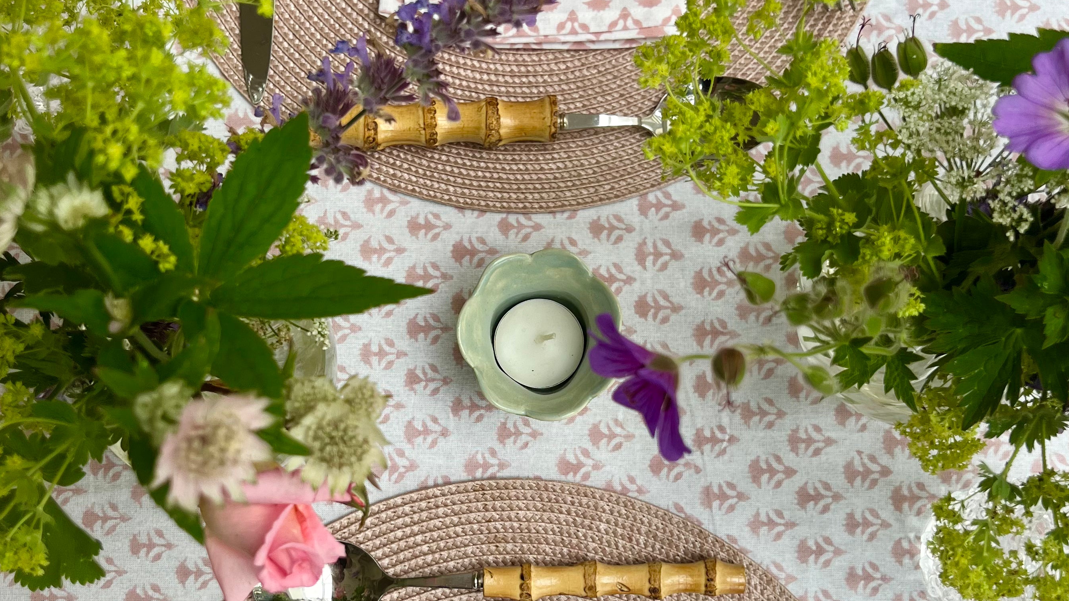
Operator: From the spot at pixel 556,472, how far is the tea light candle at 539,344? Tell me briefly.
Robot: Estimated: 6.2 cm.
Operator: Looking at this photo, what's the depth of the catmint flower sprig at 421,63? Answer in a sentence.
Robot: That's 56.4 cm.
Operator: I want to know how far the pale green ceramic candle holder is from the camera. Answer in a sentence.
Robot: It's about 70.6 cm away.
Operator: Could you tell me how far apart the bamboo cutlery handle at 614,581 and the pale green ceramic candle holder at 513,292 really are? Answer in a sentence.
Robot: The distance is about 13.8 cm.
